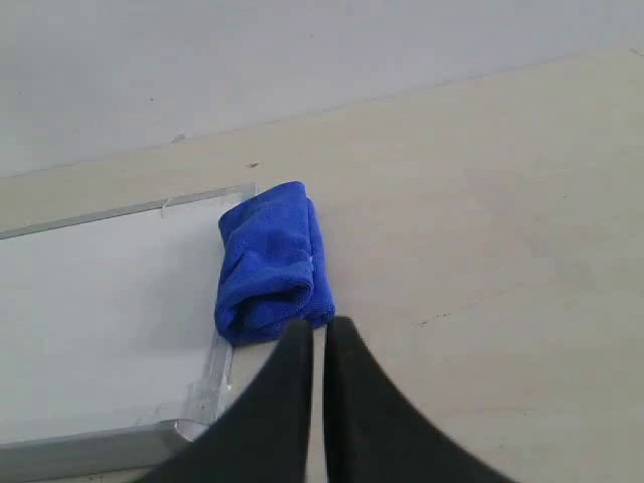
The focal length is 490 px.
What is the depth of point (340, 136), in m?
0.607
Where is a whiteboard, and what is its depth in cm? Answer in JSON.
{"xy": [108, 299], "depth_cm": 43.7}
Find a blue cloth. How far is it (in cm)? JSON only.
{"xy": [274, 282], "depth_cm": 34.7}
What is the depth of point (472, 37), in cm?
61.9
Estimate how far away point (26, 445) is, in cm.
30.3
